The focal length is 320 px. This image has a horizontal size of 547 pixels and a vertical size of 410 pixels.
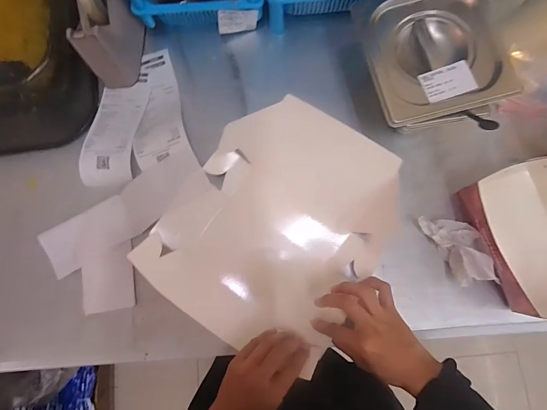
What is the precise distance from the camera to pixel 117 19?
470mm

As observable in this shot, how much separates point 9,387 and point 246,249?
0.806 metres

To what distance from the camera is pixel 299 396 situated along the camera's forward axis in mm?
394

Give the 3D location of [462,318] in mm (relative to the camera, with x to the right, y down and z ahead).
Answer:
(262, 157, 444)

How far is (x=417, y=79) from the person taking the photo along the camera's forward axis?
0.392 meters

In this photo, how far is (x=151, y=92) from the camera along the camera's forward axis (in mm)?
506

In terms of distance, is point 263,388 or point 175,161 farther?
point 175,161

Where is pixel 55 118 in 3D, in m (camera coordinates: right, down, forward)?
(-0.337, -0.133, 0.497)

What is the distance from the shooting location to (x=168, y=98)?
496 millimetres

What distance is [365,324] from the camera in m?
0.370

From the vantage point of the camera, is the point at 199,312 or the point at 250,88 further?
the point at 250,88

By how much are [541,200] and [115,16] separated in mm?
664

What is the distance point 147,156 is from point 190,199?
3.40 inches

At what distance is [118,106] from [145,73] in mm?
69

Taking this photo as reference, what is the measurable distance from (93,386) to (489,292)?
114.6cm

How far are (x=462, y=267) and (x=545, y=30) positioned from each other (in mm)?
521

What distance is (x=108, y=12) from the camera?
0.461 m

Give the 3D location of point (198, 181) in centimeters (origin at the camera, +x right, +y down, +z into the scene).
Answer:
(-10.7, -3.3, 46.0)

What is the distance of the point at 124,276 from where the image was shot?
0.449 m

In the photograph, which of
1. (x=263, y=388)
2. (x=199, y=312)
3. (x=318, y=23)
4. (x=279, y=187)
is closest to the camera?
(x=263, y=388)

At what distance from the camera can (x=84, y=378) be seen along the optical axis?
1011 millimetres

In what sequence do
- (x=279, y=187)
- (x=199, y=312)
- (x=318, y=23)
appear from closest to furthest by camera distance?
(x=199, y=312) < (x=279, y=187) < (x=318, y=23)

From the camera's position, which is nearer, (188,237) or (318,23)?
(188,237)
